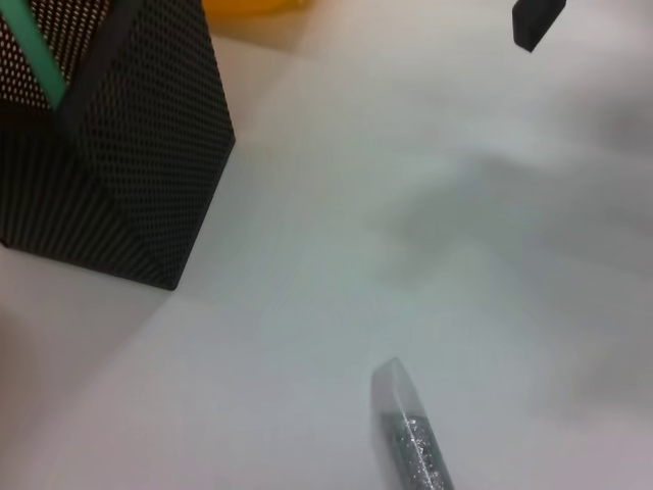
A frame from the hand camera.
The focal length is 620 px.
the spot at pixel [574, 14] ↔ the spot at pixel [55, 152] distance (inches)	9.8
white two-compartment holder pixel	can't see any white two-compartment holder
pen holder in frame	yes
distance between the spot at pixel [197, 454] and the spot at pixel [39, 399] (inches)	2.4
